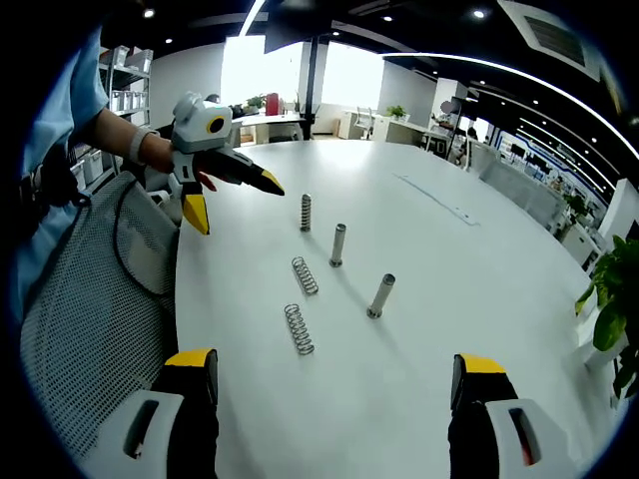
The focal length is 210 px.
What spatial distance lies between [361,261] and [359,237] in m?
0.057

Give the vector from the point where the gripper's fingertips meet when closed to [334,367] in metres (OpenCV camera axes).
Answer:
(0.001, 0.043, 0.052)

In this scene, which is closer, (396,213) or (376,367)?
(376,367)

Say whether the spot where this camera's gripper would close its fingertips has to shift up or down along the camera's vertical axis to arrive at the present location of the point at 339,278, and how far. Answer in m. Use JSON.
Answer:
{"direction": "up", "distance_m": 0.032}

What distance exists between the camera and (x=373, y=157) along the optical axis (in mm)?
723

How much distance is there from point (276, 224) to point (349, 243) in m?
0.124

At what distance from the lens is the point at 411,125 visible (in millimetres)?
3123

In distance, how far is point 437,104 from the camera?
4.155 m

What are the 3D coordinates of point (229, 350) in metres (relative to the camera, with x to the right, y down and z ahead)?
(-0.097, 0.093, 0.175)

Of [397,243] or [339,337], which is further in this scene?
[397,243]

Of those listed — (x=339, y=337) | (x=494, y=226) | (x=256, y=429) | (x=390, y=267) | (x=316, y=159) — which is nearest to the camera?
(x=256, y=429)

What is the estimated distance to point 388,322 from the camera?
219mm

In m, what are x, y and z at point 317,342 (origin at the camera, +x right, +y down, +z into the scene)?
(-0.012, 0.086, 0.195)

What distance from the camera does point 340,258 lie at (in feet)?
0.946

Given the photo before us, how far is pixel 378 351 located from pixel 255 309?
137mm

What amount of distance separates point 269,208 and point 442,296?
322mm

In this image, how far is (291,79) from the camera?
312.3 centimetres

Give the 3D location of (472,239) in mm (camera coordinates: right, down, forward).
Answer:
(300, -31, 370)

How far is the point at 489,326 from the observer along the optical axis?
0.216m

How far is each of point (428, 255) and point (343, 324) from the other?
0.189 meters

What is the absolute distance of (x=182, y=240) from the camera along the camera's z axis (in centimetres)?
28.2

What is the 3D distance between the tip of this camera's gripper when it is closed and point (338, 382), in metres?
0.067

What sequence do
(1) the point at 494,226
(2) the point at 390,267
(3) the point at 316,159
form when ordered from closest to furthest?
(2) the point at 390,267
(1) the point at 494,226
(3) the point at 316,159

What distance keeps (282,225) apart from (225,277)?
5.24 inches

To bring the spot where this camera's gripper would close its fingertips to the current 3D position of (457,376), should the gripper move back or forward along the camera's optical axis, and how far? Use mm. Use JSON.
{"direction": "back", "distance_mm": 56}

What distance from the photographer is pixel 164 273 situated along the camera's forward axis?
24.4 centimetres

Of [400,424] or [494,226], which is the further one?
[494,226]
